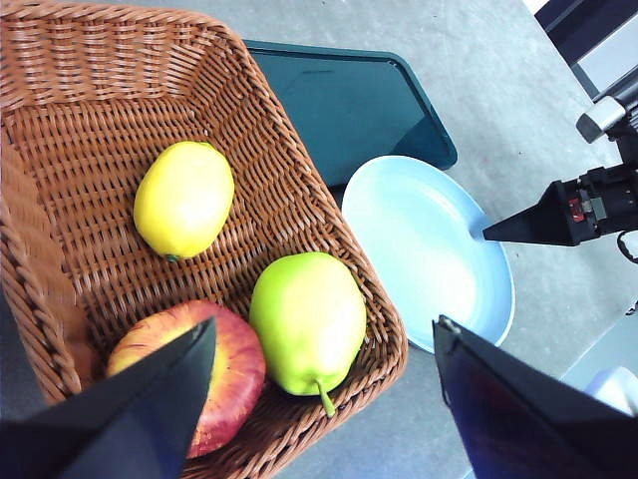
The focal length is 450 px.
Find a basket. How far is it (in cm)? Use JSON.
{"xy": [60, 120], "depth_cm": 30.1}
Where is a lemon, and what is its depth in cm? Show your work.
Location: (182, 198)
Opposite edges: (154, 250), (216, 150)
Span in pixels = √((216 − 154)² + (250 − 150)²) = 118 px
Real span ≈ 7.2 cm
Distance = focal length × real span ÷ span in pixels = 450 × 7.2 ÷ 118 = 27.5 cm
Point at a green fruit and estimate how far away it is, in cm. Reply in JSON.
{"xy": [308, 320], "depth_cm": 24.4}
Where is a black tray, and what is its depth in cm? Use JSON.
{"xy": [340, 100], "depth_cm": 46.9}
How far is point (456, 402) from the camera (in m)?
0.084
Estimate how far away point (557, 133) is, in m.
0.721
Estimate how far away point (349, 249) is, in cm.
30.3
